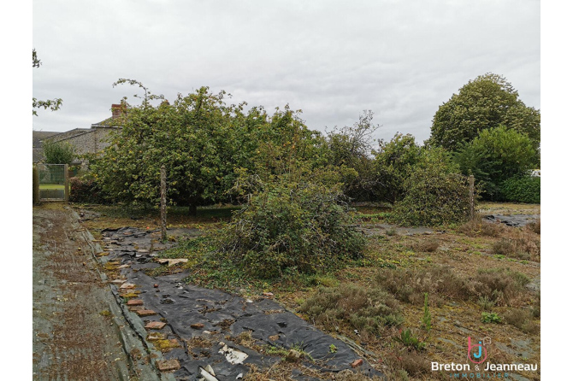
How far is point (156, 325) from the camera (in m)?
3.818
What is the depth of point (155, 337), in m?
3.572
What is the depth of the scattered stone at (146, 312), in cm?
416.0
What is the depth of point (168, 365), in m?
3.049
